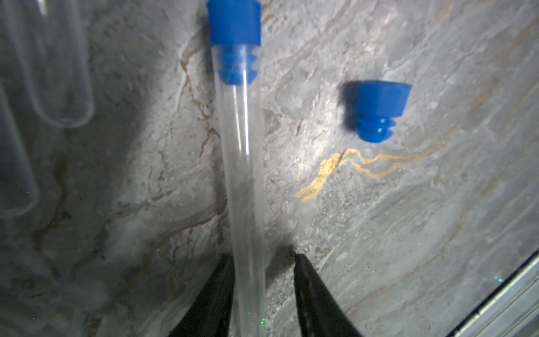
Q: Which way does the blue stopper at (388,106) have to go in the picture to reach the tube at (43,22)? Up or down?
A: Up.
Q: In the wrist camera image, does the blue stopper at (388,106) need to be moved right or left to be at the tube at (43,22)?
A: Left.
